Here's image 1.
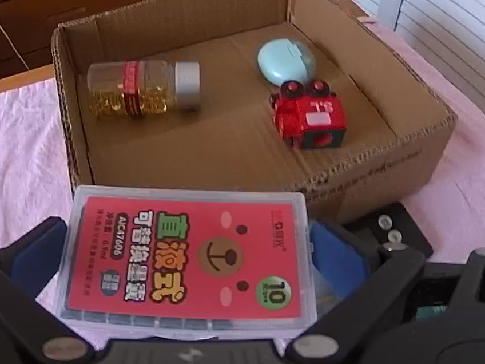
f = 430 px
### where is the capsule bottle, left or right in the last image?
left

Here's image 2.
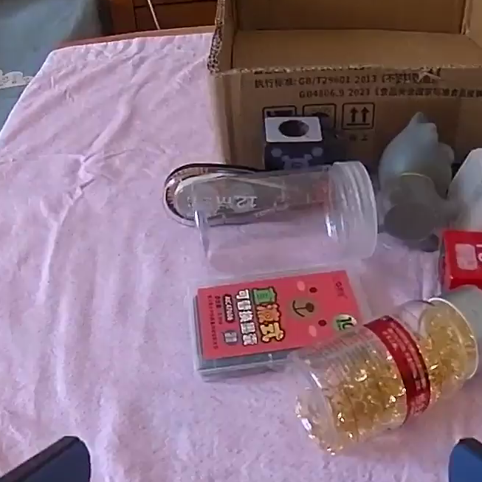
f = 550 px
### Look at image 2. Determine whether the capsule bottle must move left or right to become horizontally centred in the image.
left

